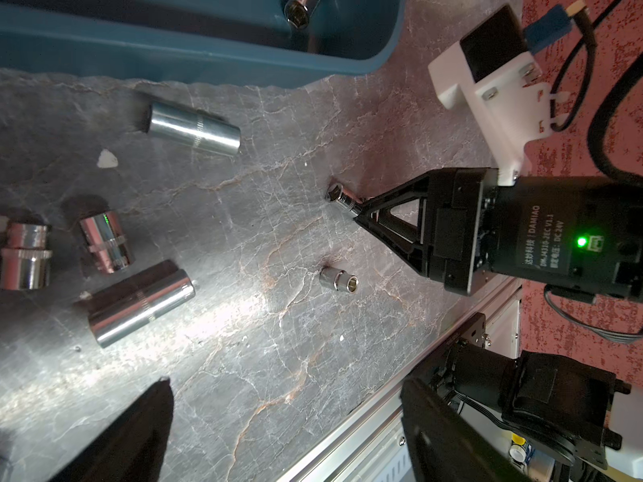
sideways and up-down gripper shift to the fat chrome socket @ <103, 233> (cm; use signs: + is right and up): [-8, 3]
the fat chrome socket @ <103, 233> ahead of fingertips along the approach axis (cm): 5
